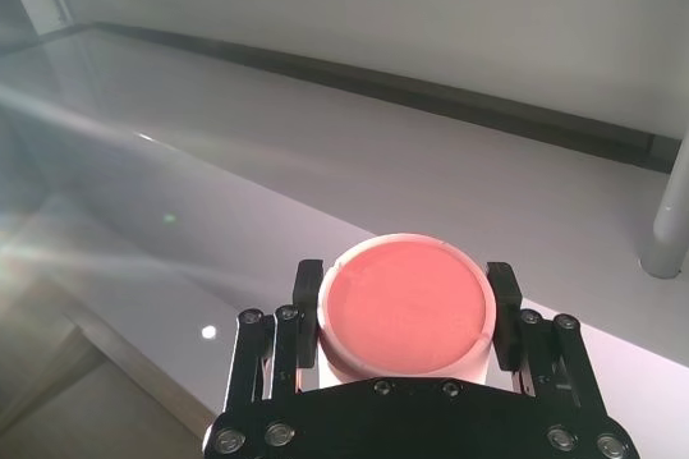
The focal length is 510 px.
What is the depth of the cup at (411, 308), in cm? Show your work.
Actual size ≈ 5.4 cm
Opposite edges: (318, 308), (495, 308)
Size in the image = 495 - 318 = 177 px
Depth = focal length · actual size / size in the image = 510 · 5.4 / 177 = 15.6 cm
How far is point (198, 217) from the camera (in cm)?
115.1
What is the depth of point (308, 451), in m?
0.101
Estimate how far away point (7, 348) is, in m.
1.541
